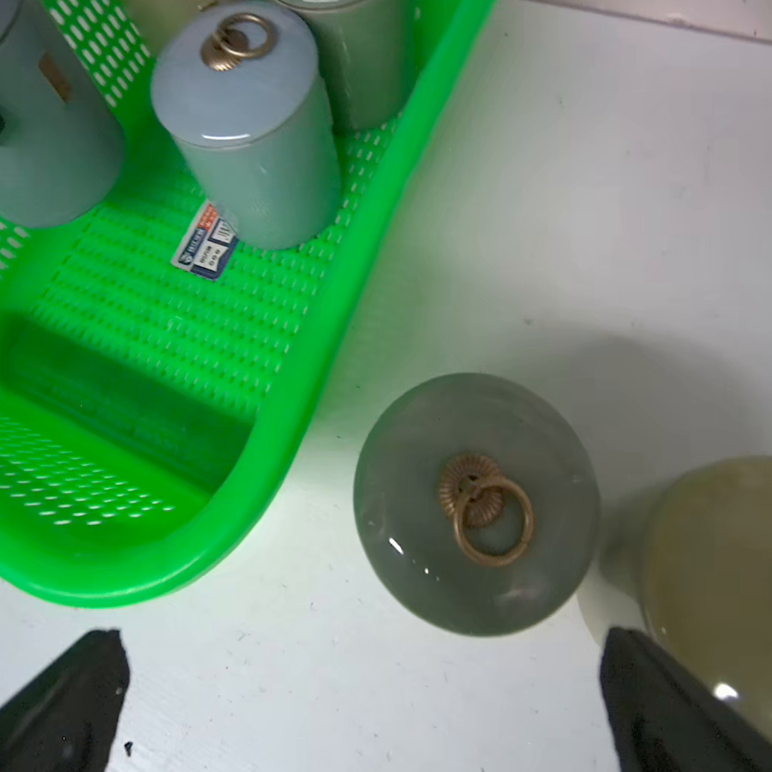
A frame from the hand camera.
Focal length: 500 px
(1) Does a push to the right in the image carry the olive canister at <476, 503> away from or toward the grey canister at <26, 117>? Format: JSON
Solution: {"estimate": "away from"}
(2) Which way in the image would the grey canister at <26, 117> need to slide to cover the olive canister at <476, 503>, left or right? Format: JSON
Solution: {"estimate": "right"}
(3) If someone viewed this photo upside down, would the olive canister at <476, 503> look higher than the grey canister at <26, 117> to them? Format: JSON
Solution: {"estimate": "yes"}
